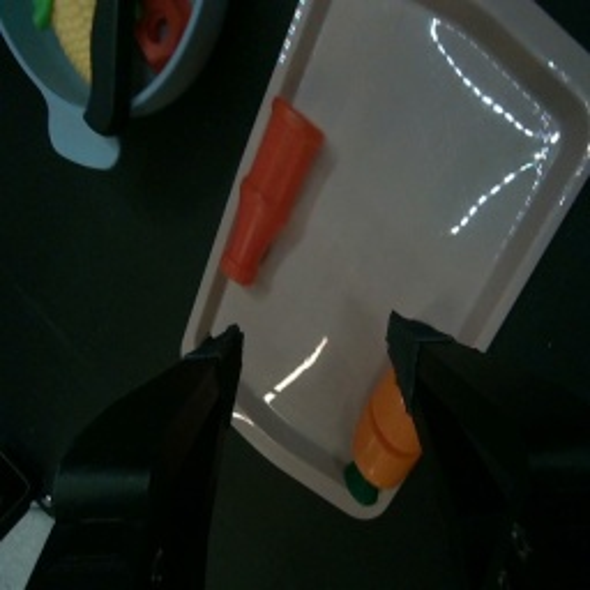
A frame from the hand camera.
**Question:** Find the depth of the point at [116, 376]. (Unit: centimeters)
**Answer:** around 25.4 centimeters

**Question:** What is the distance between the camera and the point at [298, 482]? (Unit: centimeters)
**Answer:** around 23.5 centimeters

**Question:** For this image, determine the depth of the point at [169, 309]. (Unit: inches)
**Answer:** around 9.2 inches

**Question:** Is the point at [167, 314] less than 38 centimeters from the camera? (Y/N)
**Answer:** Y

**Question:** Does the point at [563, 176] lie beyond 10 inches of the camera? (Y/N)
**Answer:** N

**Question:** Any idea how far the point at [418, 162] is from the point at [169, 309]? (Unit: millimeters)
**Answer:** around 164 millimeters

